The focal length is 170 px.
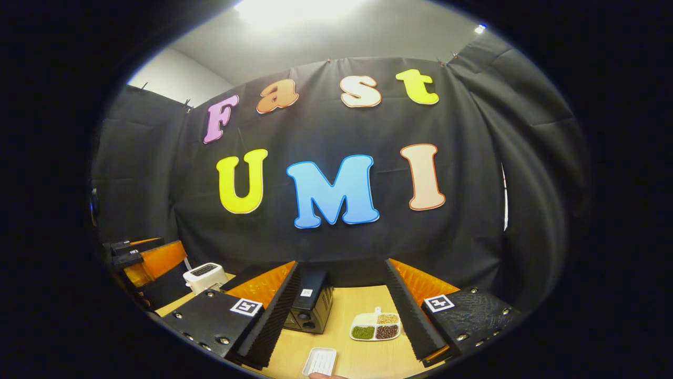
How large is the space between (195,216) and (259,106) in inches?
28.55

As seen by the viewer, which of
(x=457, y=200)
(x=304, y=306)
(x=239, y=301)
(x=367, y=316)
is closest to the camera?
(x=239, y=301)

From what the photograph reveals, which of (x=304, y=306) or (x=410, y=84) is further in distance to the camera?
(x=410, y=84)

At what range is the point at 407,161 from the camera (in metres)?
0.583

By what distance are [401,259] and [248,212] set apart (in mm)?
679

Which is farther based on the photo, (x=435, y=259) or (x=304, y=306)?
(x=435, y=259)

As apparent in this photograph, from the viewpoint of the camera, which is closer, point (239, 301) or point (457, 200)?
point (239, 301)

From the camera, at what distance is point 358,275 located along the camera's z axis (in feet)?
2.010

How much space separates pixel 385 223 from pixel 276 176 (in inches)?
18.47

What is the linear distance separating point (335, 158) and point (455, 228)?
57.9cm

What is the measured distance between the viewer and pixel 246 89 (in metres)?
0.684

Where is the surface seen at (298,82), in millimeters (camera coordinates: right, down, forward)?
(-189, -622, 648)

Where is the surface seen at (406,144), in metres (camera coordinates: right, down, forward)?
(0.265, -0.212, 0.585)

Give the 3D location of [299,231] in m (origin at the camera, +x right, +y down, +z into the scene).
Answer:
(-0.148, 0.170, 0.635)

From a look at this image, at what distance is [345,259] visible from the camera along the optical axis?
615mm

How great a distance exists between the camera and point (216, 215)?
26.91 inches

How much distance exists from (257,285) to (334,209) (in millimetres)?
519

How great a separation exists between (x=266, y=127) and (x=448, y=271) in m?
1.083

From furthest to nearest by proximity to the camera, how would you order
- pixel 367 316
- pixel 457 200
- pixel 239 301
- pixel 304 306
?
pixel 457 200 > pixel 367 316 > pixel 304 306 > pixel 239 301

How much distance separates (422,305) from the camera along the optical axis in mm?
66

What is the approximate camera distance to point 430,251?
570mm

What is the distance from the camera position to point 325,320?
1.295 ft

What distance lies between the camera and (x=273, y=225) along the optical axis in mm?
648
